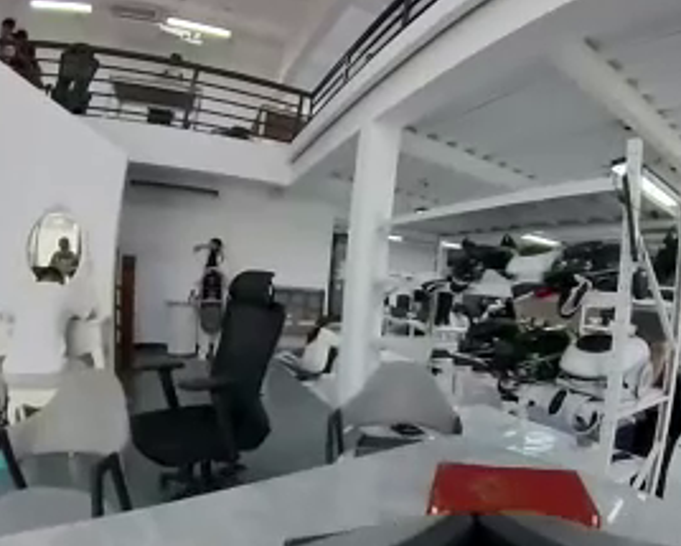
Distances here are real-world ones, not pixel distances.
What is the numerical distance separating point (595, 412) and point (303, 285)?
201.86 inches

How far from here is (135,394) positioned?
3.521 m

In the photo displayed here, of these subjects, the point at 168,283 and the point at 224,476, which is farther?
the point at 168,283

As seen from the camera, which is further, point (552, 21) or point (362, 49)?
point (362, 49)

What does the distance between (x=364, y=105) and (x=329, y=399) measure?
2.769 metres

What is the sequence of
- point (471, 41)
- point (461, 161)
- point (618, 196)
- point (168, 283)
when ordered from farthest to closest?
point (168, 283) > point (461, 161) > point (471, 41) > point (618, 196)

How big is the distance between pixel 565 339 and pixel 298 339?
15.625ft

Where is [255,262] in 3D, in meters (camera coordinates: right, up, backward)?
(-1.217, 0.151, -5.758)

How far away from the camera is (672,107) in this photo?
1.969m

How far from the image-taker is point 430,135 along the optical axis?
367.2 centimetres

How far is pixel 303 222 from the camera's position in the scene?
5976 mm

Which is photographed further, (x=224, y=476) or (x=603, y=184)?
(x=224, y=476)

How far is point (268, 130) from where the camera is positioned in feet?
17.698

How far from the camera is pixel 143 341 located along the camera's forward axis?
522.4cm

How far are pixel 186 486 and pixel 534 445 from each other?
178.6 cm

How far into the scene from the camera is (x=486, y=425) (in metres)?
2.103

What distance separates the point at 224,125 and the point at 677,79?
5.264m

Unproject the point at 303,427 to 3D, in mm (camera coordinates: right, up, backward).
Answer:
(-341, -1239, -3054)

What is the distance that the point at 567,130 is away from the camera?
9.332 ft

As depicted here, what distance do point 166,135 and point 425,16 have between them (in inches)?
140.52

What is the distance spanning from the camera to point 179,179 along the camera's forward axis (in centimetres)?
533.0

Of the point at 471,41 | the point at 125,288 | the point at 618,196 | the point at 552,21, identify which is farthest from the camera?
the point at 125,288

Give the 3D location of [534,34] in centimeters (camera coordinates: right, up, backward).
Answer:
(83.3, 118.1, -154.4)
